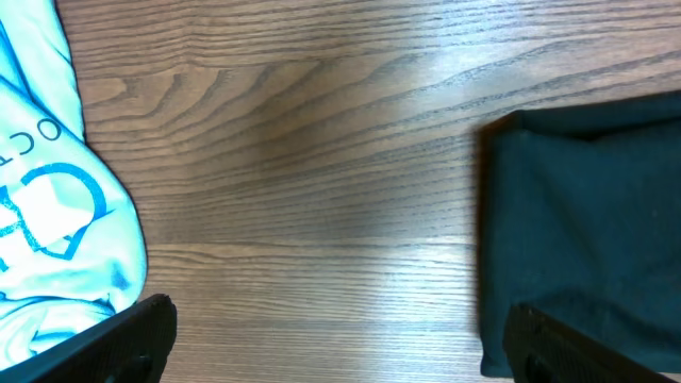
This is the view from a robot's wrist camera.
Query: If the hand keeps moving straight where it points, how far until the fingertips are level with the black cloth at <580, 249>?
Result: Looks like 0.113 m.
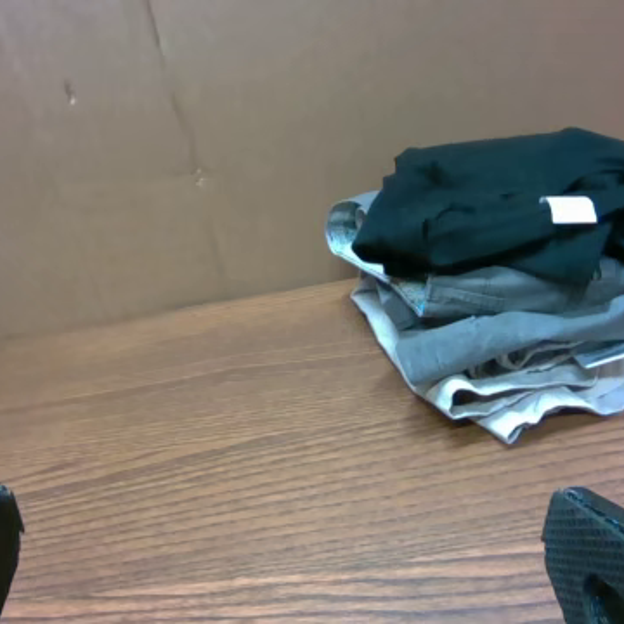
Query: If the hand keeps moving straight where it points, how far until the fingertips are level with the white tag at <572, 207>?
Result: Looks like 0.279 m.
